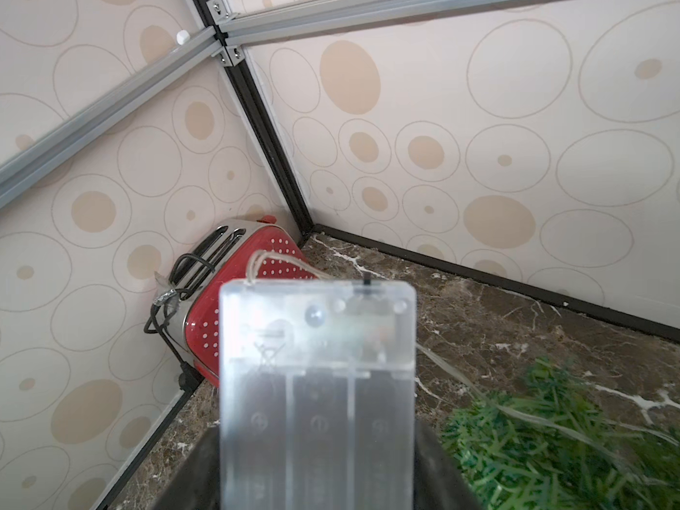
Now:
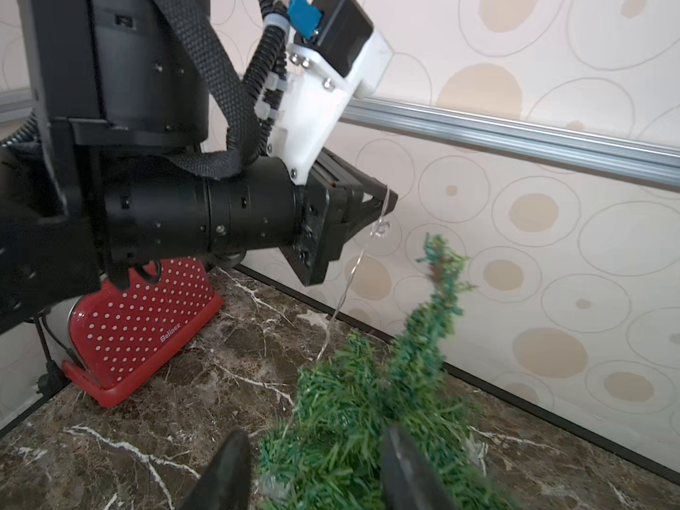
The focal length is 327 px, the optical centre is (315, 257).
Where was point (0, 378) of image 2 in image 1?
[149, 382]
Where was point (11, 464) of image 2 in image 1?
[174, 458]
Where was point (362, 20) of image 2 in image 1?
moved
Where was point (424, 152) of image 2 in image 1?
[592, 18]
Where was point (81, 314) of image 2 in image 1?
[193, 324]
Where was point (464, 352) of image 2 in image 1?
[666, 300]
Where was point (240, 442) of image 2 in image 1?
on the gripper
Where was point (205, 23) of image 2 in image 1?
moved
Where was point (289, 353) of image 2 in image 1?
hidden
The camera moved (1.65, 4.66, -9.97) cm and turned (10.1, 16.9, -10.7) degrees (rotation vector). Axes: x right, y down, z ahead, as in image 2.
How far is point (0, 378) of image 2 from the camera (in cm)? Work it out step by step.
Same point in image 1: (149, 382)
Lens distortion: small, but non-square pixels can throw off triangulation
Estimated depth ≈ 55.6 cm
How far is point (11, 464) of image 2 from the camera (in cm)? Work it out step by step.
Same point in image 1: (174, 458)
Lens distortion: small, but non-square pixels can throw off triangulation
Estimated depth ≈ 49.1 cm
